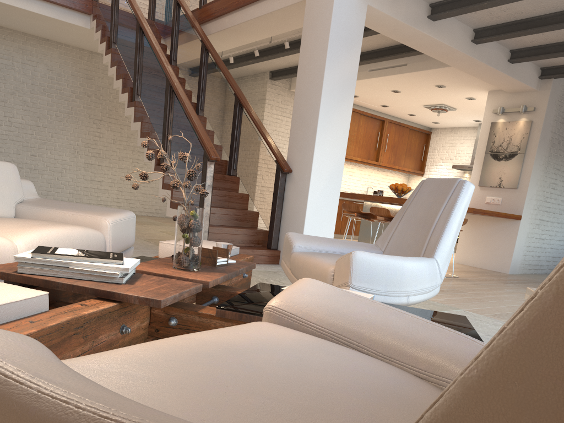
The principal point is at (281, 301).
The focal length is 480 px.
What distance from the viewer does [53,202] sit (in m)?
3.43

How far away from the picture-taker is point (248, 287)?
313 centimetres

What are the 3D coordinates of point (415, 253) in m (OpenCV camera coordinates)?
(0.83, -0.30, 3.01)

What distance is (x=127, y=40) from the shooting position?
20.5 ft

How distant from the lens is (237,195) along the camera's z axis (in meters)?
5.74

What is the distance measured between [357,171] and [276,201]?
6.49 meters

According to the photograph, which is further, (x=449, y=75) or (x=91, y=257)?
(x=449, y=75)

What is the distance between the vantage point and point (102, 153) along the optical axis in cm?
919

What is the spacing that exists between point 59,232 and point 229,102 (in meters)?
3.99

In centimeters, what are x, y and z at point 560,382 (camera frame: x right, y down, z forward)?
(21, 6, 36)

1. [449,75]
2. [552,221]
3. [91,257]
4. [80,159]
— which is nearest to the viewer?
[91,257]

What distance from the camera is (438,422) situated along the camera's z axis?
1.32 feet

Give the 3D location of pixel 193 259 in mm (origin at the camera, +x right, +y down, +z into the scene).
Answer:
(-386, -183, 2094)

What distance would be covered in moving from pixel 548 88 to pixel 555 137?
2.52 feet

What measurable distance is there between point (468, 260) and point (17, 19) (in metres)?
8.05

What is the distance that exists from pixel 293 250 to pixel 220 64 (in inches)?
160

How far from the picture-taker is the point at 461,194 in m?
2.87

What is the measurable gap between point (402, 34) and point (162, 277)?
5.09 meters

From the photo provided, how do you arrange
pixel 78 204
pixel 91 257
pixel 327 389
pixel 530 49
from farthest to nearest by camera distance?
pixel 530 49 > pixel 78 204 > pixel 91 257 > pixel 327 389

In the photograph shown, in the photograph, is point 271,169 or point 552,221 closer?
point 271,169

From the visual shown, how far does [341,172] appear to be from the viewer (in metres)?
5.19

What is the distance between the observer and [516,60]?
6408 mm

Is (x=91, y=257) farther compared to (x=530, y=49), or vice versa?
(x=530, y=49)
